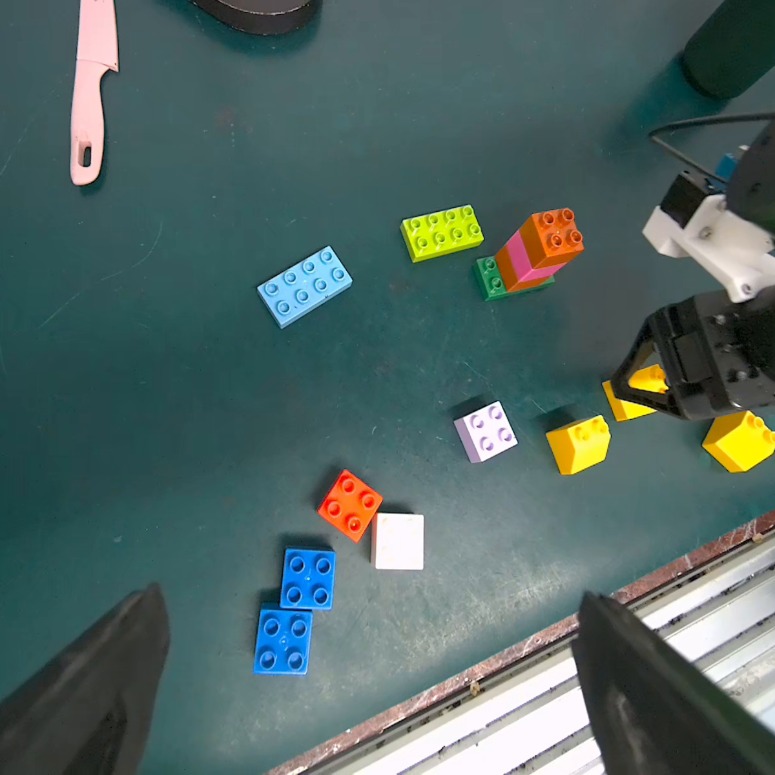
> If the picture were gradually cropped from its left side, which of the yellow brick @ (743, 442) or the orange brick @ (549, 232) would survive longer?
the yellow brick
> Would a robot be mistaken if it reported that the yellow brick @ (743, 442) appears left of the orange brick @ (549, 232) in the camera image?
yes
